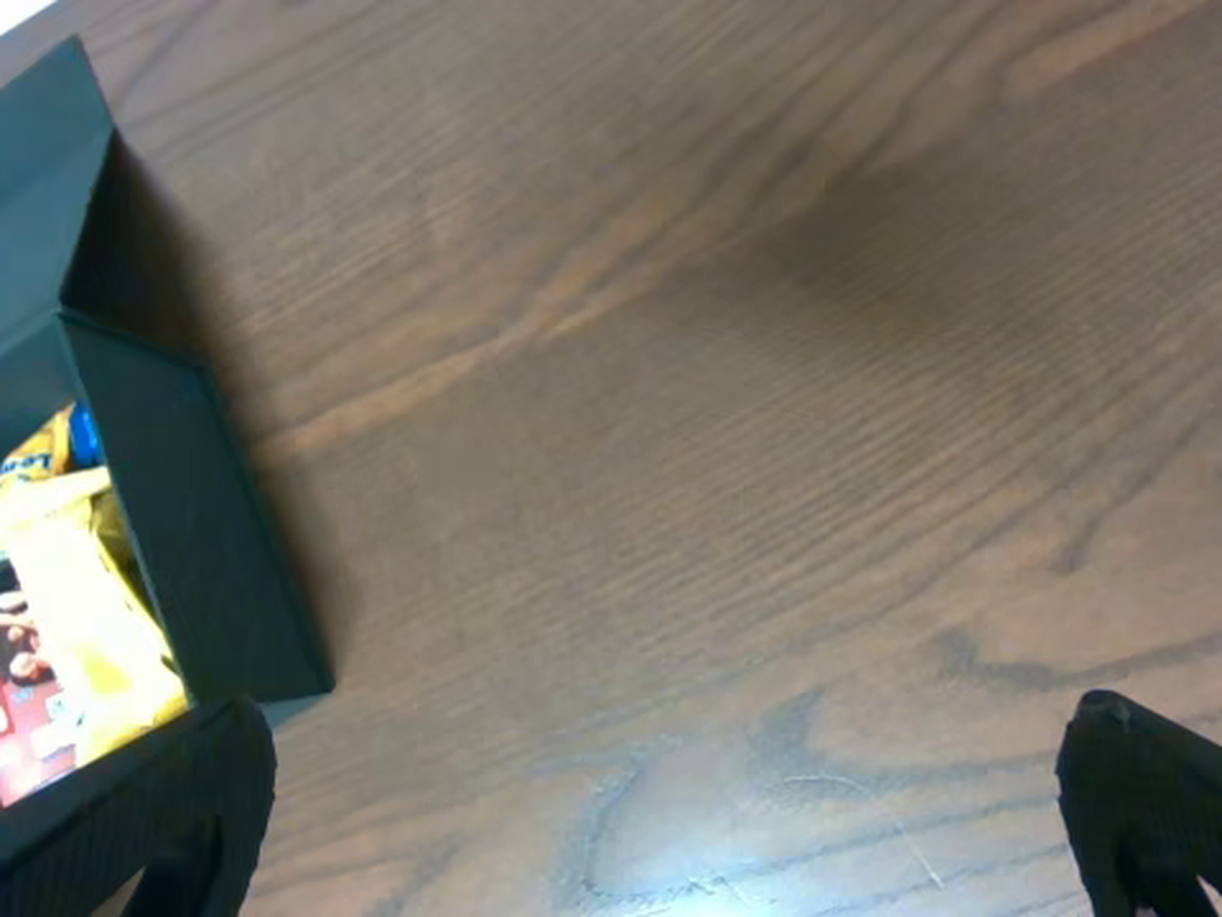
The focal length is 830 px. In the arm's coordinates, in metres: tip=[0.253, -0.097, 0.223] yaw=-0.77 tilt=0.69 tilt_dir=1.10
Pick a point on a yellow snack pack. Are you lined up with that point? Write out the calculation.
Yellow snack pack: at (54, 523)
Going straight down, the gripper lands at: (798, 679)
Offset right in the picture ≈ -0.279 m
Offset up in the picture ≈ 0.057 m
Picture right, in the arm's axes = (cos(yaw), sin(yaw)) = (cos(-0.77), sin(-0.77)) = (0.718, -0.696)
Picture up, in the arm's axes = (-sin(yaw), cos(yaw)) = (0.696, 0.718)
Move = offset right · picture right + offset up · picture up = -0.279 · (0.718, -0.696) + 0.057 · (0.696, 0.718) = (-0.161, 0.235) m
Target = tip + move = (0.253, -0.097) + (-0.161, 0.235) = (0.092, 0.138) m
Length of the move = √((-0.161)² + 0.235²) = 0.285 m
Lined up (within 0.02 m)? 0.285 ≥ 0.02, so no
